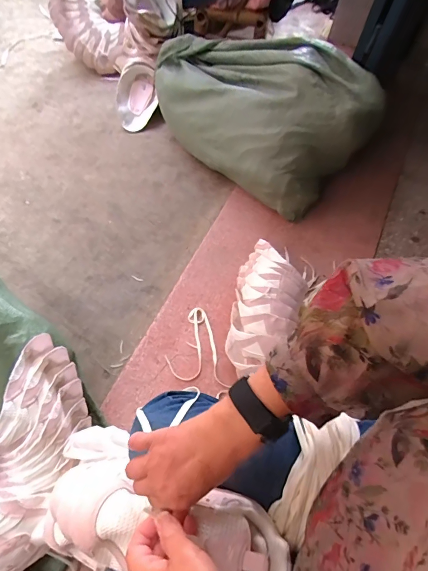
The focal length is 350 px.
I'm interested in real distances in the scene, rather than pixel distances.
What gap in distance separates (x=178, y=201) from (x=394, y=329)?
105.3 centimetres

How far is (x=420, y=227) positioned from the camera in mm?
1210

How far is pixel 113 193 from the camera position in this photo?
47.80 inches

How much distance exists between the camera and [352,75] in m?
1.048

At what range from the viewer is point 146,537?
1.044 ft

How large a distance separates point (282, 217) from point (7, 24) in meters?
1.870

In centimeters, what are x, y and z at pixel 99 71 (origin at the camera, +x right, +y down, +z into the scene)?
(-51.8, -97.1, 159.6)

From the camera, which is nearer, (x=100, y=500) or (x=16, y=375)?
(x=100, y=500)

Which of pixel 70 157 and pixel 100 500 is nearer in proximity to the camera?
pixel 100 500

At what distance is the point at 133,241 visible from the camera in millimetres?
1128

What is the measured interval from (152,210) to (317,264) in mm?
584

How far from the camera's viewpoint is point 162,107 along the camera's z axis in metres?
1.233

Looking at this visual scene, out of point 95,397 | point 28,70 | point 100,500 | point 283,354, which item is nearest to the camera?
point 283,354

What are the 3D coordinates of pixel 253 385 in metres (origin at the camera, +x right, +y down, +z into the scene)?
(0.036, 0.092, 0.325)

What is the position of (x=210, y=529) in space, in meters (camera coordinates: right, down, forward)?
(-0.004, 0.248, 0.358)

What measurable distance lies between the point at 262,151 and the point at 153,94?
63.2 cm

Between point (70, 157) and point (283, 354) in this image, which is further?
point (70, 157)

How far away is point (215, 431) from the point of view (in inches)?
12.78

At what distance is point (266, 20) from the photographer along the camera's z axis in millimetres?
1455

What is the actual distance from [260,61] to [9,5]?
176.1 centimetres

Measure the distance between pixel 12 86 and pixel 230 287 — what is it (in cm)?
140.5

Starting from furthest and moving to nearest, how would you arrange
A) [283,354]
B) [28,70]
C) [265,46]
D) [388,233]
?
1. [28,70]
2. [388,233]
3. [265,46]
4. [283,354]

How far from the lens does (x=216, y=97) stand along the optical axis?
43.13 inches
